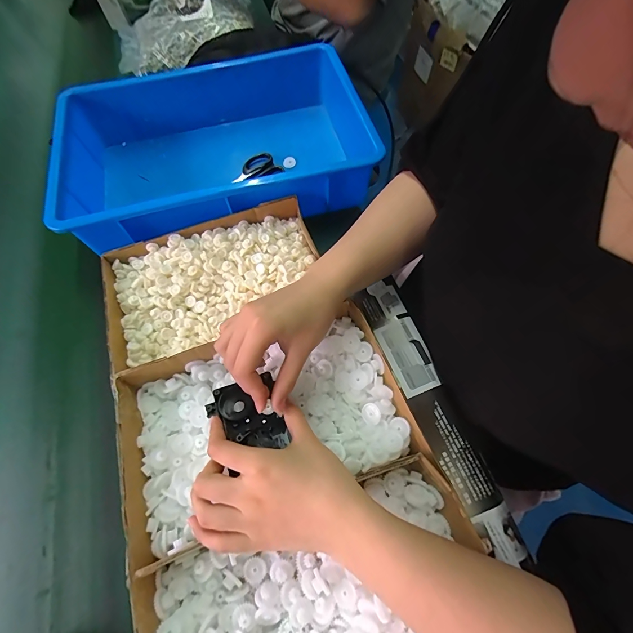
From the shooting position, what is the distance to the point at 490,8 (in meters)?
1.033

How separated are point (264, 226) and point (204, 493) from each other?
0.311m

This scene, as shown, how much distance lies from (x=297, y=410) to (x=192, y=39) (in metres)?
0.670

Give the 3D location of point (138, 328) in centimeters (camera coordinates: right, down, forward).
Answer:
(-20.5, 1.3, 39.1)

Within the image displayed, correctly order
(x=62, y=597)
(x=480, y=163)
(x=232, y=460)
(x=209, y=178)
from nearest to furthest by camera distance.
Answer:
(x=232, y=460), (x=62, y=597), (x=480, y=163), (x=209, y=178)

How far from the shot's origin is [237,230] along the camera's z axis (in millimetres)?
433

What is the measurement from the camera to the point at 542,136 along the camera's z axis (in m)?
0.436

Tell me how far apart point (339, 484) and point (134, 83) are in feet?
1.942

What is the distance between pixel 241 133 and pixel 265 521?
57.4 cm

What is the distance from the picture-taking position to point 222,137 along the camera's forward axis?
57.2 centimetres

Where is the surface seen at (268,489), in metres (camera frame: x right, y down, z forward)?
(-0.037, 0.133, 0.261)

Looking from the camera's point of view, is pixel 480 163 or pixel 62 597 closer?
pixel 62 597

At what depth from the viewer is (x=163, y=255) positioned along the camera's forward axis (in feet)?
1.379

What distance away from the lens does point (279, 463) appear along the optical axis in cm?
27.1

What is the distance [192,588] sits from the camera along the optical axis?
0.965 feet

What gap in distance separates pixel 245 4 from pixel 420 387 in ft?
2.550

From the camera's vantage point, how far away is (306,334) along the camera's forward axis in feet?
1.001

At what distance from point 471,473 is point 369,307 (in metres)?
0.208

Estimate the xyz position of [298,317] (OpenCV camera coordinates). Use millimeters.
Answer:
(-16, 1, 302)

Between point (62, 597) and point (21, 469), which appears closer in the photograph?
point (62, 597)

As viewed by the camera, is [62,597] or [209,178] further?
[209,178]

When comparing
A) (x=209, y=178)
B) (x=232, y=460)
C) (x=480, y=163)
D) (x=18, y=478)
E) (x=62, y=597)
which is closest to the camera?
(x=232, y=460)

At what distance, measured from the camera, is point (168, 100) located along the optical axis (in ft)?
1.683
